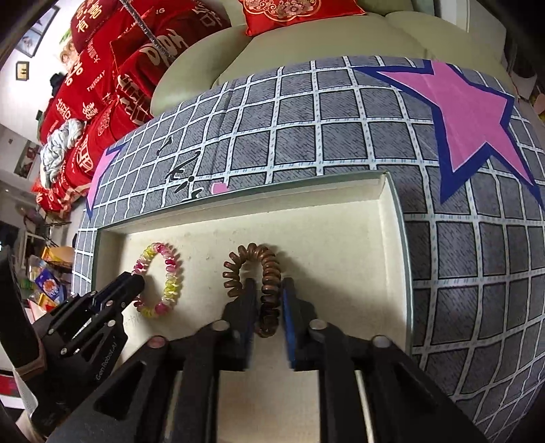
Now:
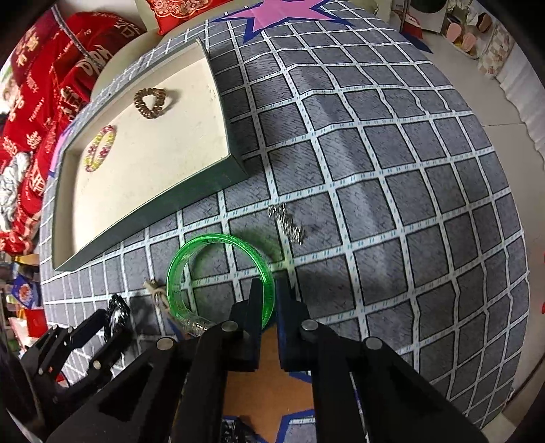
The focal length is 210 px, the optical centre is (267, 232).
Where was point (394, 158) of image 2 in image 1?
out of view
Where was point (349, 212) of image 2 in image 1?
out of view
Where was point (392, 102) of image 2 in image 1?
out of view
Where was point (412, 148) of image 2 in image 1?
out of view
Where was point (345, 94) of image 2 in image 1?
[489, 388]
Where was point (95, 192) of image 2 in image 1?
hidden
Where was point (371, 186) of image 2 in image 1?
out of view
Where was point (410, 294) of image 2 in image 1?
out of view
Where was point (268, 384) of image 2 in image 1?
out of view
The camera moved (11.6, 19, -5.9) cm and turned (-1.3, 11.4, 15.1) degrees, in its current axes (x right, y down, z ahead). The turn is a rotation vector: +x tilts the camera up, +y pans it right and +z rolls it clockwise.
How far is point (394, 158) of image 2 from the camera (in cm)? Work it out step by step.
Same point in image 1: out of view, so can't triangulate
Estimated depth ≈ 12.7 cm
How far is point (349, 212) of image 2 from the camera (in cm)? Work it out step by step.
Same point in image 1: out of view, so can't triangulate
Estimated depth ≈ 13.1 cm
